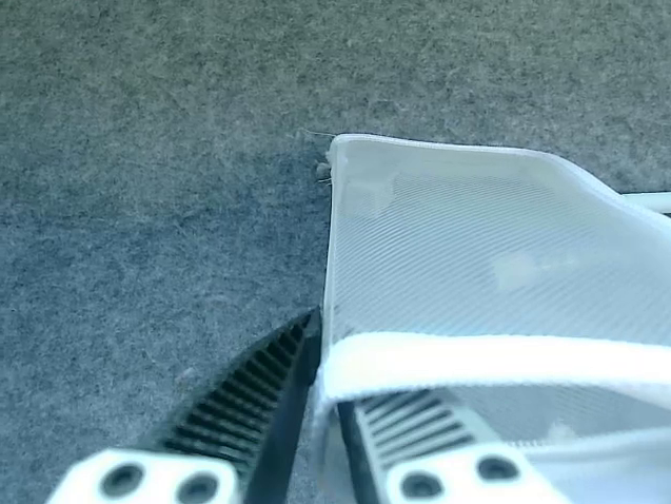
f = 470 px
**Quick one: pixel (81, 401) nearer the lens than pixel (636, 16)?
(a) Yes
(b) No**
(a) Yes

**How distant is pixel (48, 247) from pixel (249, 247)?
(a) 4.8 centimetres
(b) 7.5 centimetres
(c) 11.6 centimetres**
(c) 11.6 centimetres

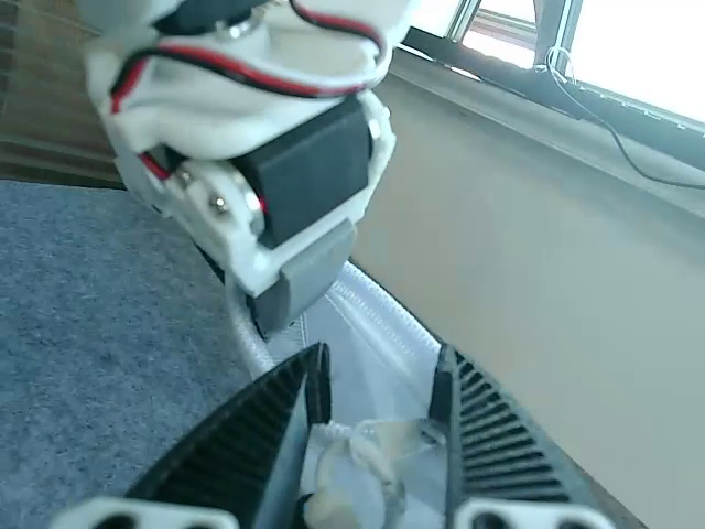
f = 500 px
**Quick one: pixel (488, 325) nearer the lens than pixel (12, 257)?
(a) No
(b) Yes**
(a) No

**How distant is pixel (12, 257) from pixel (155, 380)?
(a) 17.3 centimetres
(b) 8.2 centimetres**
(a) 17.3 centimetres

